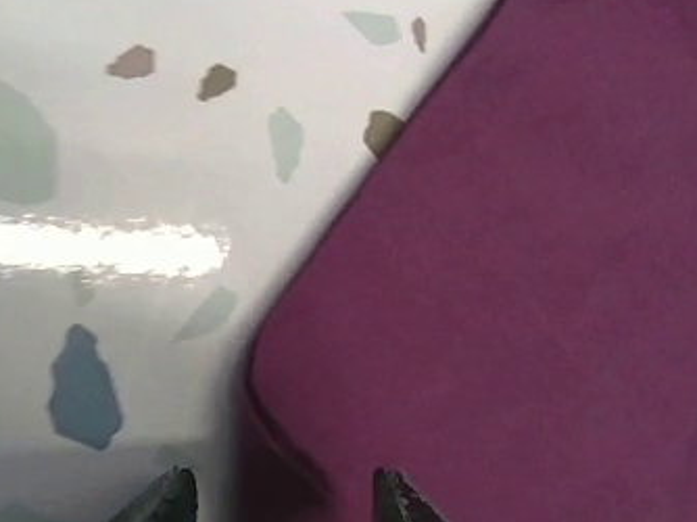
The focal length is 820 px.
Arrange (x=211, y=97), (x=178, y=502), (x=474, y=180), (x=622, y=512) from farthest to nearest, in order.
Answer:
(x=622, y=512) > (x=474, y=180) > (x=211, y=97) > (x=178, y=502)

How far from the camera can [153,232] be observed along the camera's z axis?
0.463 ft

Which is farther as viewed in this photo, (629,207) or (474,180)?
(629,207)

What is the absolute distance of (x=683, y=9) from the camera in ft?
0.77

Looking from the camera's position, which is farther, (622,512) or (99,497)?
(622,512)

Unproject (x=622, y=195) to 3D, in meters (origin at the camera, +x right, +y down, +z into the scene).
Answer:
(0.076, -0.018, 0.230)

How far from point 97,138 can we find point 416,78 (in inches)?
2.95

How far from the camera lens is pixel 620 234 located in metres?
0.23

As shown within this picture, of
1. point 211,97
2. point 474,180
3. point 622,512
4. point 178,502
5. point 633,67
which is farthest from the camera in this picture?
point 622,512

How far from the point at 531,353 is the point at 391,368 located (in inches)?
1.95

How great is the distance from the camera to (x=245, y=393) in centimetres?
15.3

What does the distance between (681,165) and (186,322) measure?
0.17 meters

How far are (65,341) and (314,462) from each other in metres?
0.06

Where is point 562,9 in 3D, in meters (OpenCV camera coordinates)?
(0.051, -0.060, 0.204)

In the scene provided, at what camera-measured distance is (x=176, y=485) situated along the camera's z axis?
13.0 centimetres

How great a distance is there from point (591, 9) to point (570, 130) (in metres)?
0.03

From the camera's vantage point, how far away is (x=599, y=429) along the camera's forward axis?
234 millimetres

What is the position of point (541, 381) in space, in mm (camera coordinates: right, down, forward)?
(51, 32, 214)

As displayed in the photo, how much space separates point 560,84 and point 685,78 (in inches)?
2.30

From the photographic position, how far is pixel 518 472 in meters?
0.21

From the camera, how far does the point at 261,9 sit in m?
0.15

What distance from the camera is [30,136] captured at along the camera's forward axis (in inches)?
5.01

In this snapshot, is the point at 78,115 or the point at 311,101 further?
the point at 311,101
